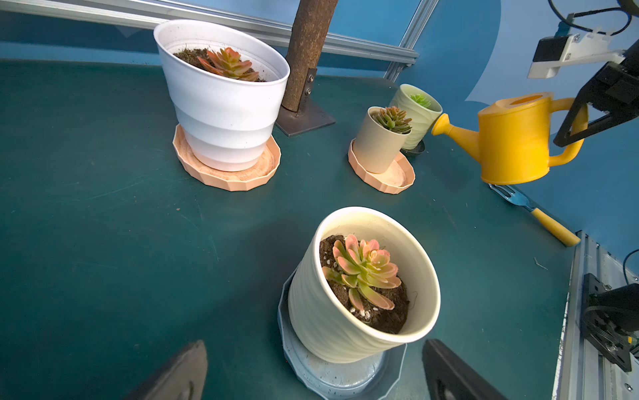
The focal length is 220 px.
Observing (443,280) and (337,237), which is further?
(443,280)

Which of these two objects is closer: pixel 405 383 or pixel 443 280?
pixel 405 383

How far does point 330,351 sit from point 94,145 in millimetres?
321

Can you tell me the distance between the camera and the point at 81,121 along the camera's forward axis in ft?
0.87

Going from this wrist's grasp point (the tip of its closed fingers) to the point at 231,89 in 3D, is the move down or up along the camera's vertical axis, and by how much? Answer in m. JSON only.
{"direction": "up", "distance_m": 0.151}

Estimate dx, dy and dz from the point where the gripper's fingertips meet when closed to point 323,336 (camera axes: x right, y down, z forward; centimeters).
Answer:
(0.5, 3.8, 7.0)

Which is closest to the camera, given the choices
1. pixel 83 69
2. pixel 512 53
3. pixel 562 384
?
pixel 562 384

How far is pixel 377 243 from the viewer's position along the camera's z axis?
190mm

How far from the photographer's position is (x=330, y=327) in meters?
0.15

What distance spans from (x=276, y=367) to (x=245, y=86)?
0.23 meters

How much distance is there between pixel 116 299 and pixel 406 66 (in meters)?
0.87

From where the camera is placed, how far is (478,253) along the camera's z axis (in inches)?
14.54

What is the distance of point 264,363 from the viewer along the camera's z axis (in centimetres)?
18.9

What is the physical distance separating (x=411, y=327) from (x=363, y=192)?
226 millimetres

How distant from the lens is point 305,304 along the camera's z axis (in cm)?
16.6

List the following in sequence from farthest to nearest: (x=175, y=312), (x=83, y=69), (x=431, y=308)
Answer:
(x=83, y=69)
(x=175, y=312)
(x=431, y=308)

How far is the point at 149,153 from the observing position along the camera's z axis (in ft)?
0.88

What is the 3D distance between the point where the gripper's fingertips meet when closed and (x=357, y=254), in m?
0.09

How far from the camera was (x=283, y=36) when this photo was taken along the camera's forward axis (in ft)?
1.48

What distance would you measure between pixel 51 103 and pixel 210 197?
8.61 inches

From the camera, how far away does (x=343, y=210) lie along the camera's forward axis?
18.0 centimetres

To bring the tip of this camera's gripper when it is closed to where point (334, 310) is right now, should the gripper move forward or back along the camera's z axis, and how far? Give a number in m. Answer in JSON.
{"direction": "forward", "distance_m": 0.044}

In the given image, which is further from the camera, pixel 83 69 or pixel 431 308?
pixel 83 69

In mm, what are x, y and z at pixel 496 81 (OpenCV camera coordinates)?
(465, -308, 577)

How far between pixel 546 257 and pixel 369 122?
0.43 metres

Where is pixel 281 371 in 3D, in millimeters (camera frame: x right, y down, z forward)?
(-29, 128, 189)

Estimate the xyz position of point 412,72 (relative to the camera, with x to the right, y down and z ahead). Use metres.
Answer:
(0.310, -0.409, 0.718)
